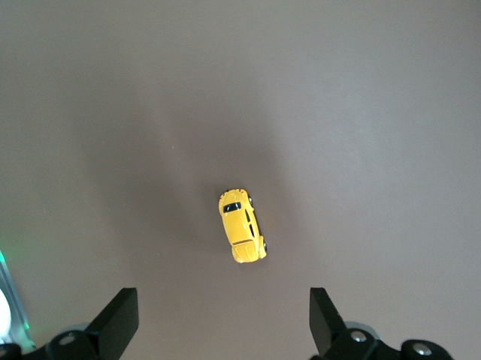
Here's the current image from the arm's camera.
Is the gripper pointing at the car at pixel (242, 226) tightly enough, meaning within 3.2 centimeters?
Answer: yes
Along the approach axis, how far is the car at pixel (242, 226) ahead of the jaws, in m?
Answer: 0.223 meters
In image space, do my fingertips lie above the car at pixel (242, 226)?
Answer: no
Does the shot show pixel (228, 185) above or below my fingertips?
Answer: above
